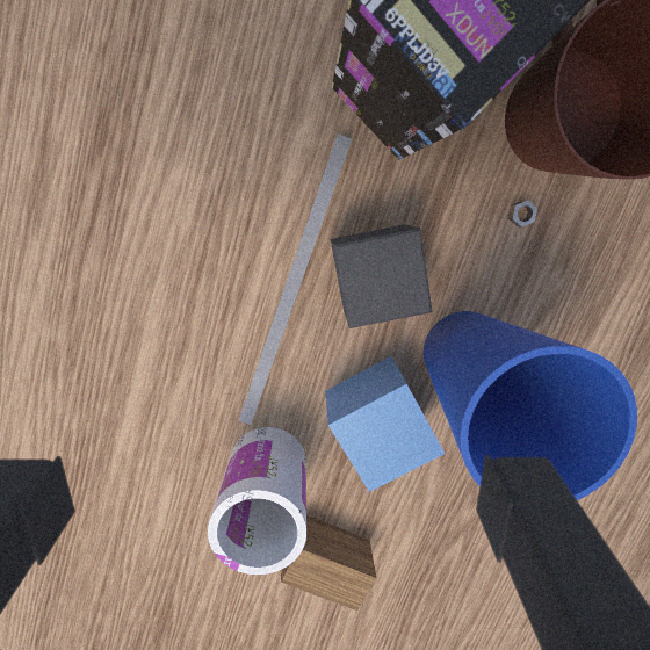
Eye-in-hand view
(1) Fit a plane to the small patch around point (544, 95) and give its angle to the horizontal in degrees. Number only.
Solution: 85
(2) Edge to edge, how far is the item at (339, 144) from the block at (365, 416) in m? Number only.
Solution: 0.037
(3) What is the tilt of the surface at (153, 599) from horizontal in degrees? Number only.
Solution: 0
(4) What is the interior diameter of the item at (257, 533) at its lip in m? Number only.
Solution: 0.040
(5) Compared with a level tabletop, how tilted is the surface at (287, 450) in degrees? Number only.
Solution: 89
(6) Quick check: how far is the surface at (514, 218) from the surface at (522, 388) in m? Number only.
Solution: 0.094
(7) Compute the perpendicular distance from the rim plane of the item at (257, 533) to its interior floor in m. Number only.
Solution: 0.066
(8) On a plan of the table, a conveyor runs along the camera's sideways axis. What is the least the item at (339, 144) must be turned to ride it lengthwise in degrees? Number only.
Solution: 70
